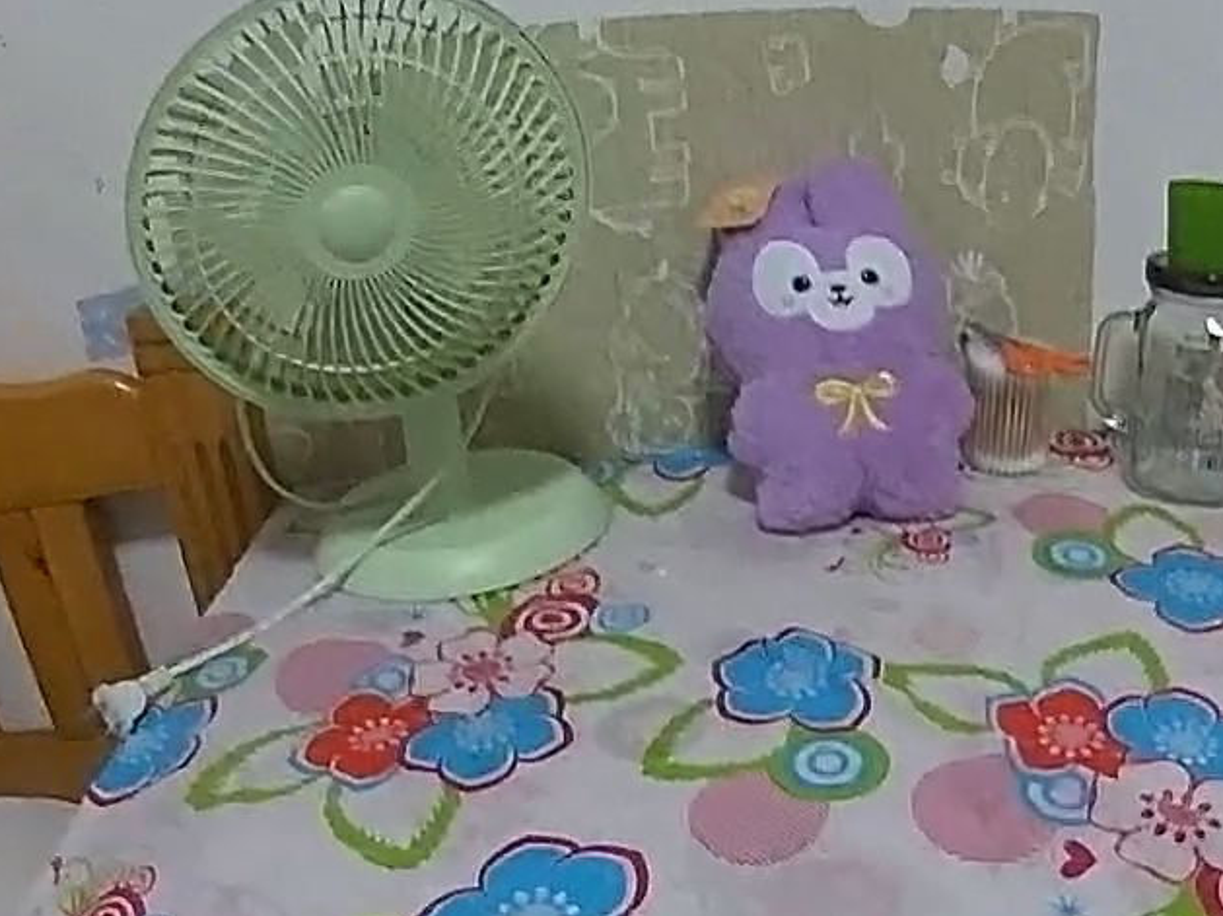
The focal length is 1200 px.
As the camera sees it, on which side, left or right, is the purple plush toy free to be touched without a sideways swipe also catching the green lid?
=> left
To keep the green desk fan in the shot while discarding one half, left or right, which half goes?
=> right
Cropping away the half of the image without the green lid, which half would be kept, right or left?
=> right
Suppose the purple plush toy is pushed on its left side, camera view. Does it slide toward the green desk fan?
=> no
